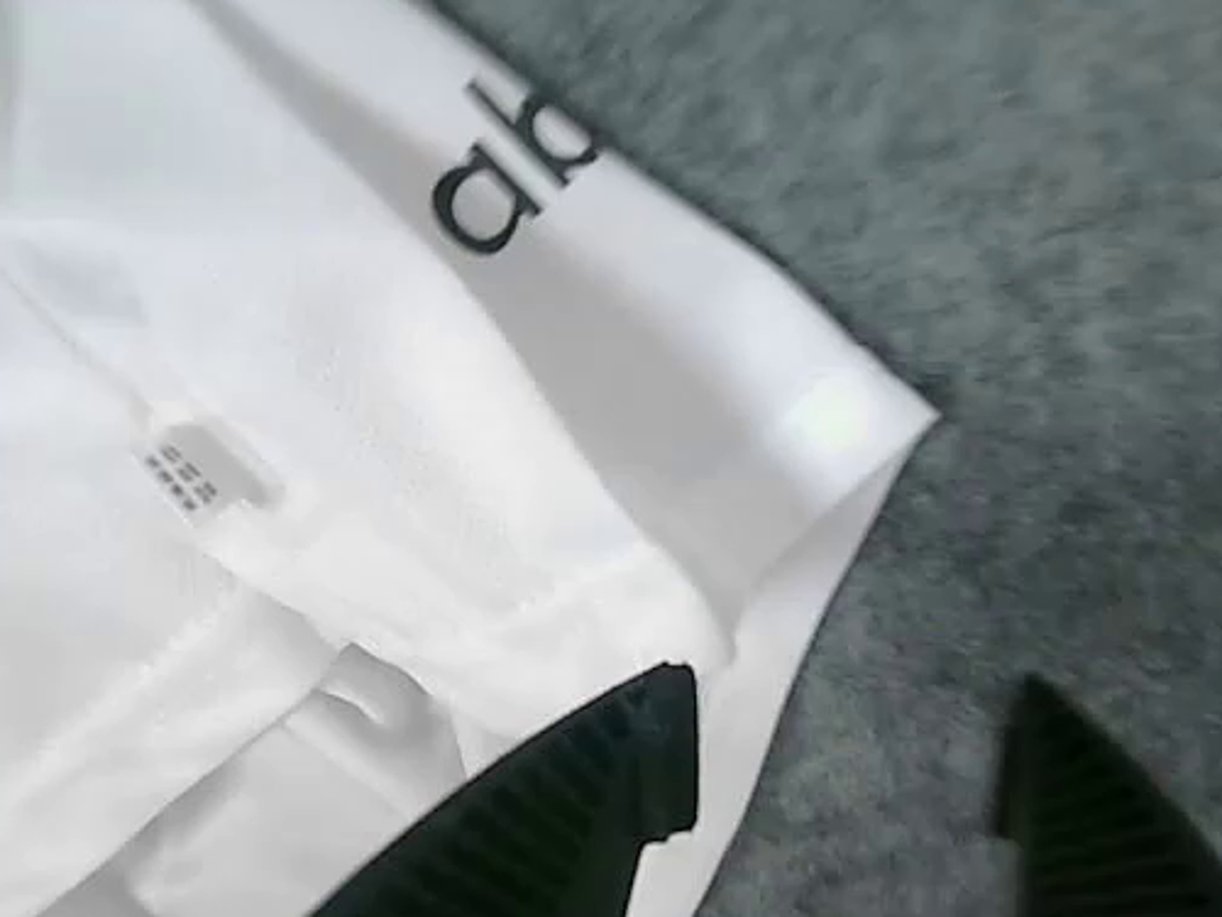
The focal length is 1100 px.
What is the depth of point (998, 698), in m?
0.207
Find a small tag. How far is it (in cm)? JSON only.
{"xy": [199, 475], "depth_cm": 17.1}
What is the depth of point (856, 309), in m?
0.182
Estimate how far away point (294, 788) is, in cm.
19.6
